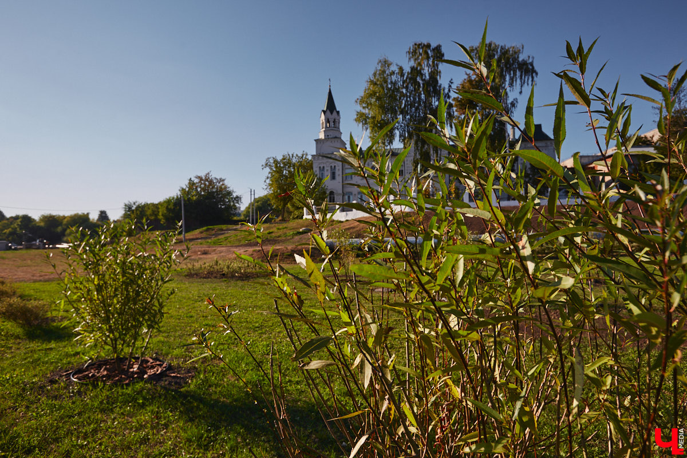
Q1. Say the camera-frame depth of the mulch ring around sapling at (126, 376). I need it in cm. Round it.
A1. Looks like 435 centimetres.

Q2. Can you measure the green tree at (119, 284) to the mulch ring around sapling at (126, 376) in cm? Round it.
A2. Looks like 92 centimetres.

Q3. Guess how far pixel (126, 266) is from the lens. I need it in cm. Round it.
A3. Approximately 414 centimetres.

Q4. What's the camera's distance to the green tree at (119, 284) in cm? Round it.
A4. I'd estimate 415 centimetres.

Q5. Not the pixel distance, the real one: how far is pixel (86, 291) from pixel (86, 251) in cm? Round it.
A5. approx 37 centimetres

